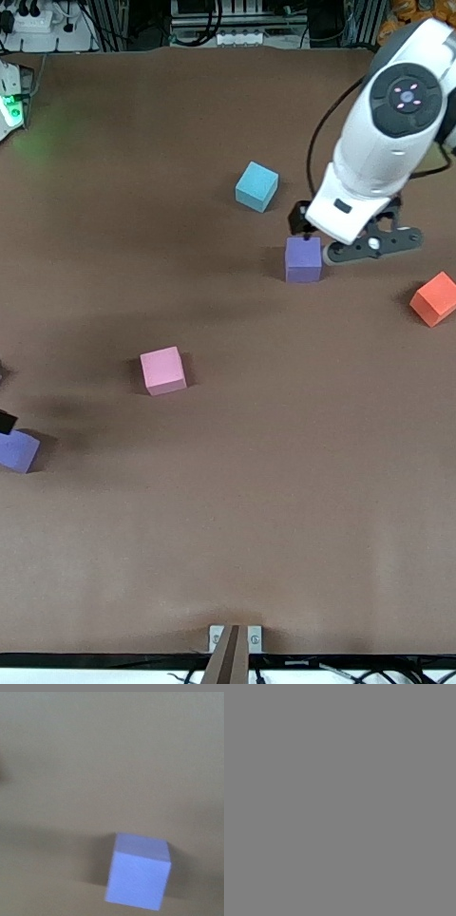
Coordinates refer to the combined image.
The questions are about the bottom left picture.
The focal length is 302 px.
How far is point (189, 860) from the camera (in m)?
0.374
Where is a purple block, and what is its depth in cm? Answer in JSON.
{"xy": [138, 870], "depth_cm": 30.9}
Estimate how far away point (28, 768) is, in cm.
33.6
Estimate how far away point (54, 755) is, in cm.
33.2
